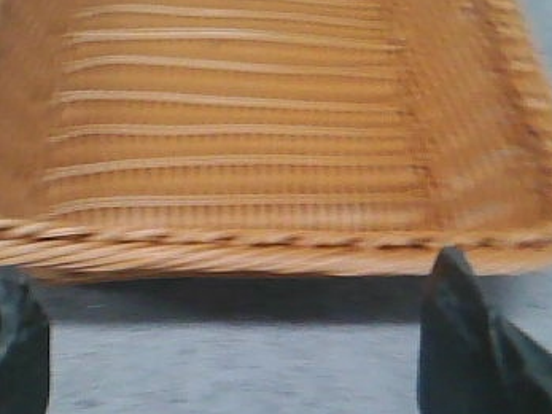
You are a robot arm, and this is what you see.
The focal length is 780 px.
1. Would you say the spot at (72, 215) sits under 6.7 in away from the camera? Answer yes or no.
No.
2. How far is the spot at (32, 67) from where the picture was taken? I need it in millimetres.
Roughly 345 mm.
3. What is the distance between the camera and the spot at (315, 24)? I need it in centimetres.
Somewhere near 41.7 cm.
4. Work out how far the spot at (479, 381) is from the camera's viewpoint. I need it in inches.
3.9 in from the camera.
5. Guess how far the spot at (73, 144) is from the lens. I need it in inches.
The spot at (73, 144) sits about 13.5 in away.
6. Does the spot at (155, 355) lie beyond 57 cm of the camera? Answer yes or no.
No.
